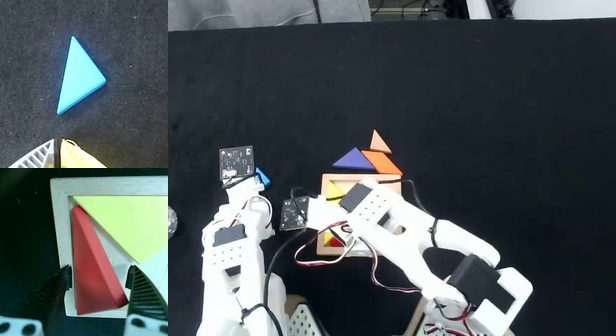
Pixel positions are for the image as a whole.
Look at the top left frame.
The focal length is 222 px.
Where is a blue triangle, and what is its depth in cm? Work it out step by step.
Location: (79, 78)
Opposite edges: (63, 75), (105, 83)
Apparent size = √((105 - 63)² + (83 - 75)²) = 43 px
Actual size ≈ 2.4 cm
Depth = focal length × actual size / apparent size = 222 × 2.4 / 43 = 12.4 cm
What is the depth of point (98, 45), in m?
0.135
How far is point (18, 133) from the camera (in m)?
0.136
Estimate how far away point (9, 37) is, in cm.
14.1
